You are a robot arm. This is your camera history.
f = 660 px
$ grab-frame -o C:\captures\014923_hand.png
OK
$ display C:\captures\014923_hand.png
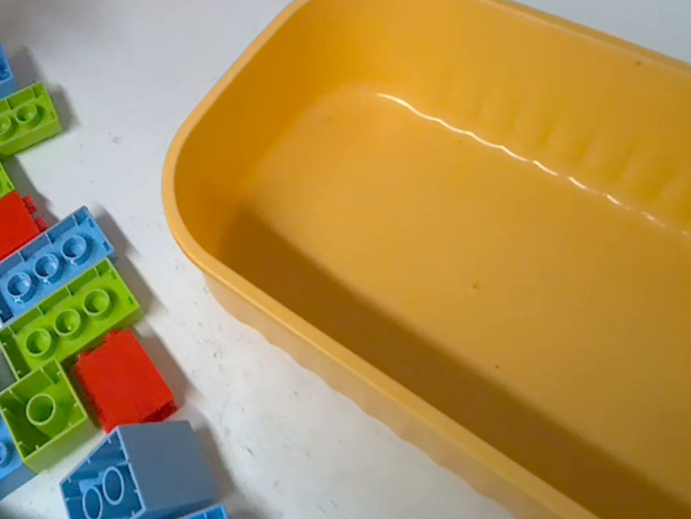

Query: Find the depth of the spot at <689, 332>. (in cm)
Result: 31.3 centimeters
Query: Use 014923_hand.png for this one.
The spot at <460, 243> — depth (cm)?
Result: 32.2 centimeters
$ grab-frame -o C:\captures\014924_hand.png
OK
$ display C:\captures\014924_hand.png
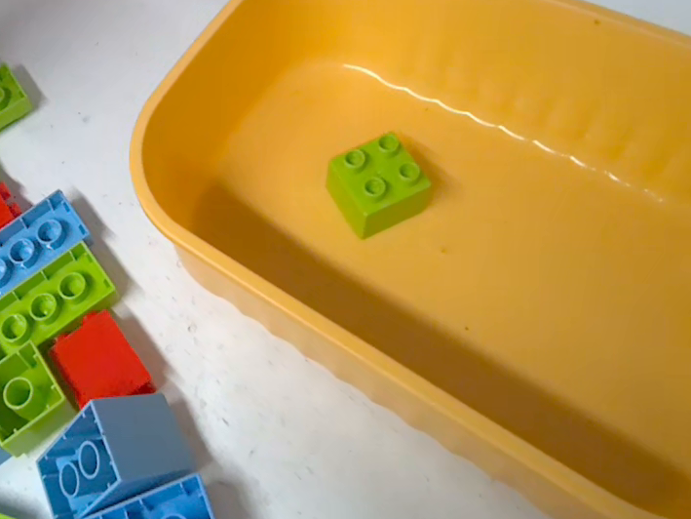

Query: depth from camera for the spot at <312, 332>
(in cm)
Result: 22.9 centimeters
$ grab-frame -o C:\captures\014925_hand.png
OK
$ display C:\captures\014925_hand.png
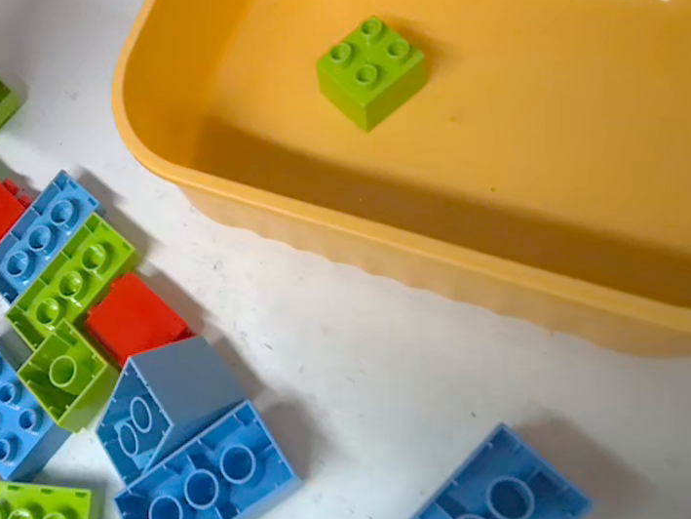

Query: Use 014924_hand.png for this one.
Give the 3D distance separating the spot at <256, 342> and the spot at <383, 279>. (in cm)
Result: 6.0 centimeters
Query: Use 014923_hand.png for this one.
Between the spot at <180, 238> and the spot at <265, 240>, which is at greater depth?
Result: the spot at <265, 240>
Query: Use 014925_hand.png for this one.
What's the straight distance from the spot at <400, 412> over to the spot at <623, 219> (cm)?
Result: 10.3 centimeters
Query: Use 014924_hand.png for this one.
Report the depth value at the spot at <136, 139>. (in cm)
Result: 25.3 centimeters
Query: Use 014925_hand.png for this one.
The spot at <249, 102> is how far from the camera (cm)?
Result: 31.6 centimeters
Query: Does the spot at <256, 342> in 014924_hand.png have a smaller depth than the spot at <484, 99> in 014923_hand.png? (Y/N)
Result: Y
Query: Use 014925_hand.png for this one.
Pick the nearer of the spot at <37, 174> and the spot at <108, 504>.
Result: the spot at <108, 504>
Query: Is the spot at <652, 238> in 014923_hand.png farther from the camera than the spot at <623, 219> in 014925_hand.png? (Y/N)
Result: Y
